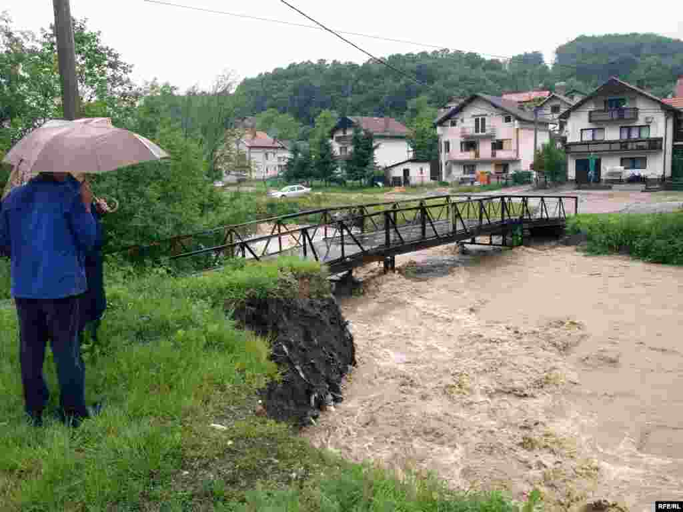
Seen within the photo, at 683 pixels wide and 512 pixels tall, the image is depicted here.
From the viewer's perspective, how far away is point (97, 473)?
3.54 m

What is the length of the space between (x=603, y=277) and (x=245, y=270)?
12.3 m

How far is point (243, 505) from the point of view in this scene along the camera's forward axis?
3.32 metres

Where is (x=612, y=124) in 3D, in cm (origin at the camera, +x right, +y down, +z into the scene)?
(2183, -1061, 4534)

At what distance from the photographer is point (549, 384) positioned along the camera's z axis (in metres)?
8.91

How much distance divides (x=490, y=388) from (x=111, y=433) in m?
6.08

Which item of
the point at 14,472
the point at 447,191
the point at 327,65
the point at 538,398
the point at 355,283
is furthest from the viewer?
the point at 327,65

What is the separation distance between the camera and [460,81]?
61688mm

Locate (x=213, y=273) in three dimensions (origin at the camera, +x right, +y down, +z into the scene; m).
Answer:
(-1.88, 0.26, 8.26)

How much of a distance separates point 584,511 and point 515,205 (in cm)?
2610

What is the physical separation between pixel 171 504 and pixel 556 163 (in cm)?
4594

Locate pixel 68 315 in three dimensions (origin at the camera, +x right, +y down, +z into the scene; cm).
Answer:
(-192, 42, 397)

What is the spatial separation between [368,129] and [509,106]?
14.9 meters

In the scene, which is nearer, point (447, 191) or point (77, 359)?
point (77, 359)

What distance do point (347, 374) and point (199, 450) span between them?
495cm

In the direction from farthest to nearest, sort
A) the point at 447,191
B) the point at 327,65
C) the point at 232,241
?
the point at 327,65, the point at 447,191, the point at 232,241

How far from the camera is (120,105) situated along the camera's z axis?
43.3 feet

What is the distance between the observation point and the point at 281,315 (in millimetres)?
7797

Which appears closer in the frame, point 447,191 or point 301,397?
point 301,397

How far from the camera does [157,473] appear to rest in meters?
3.64

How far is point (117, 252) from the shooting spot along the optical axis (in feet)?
30.6

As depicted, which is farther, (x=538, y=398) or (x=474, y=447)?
(x=538, y=398)

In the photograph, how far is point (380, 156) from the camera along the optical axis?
60.5 metres
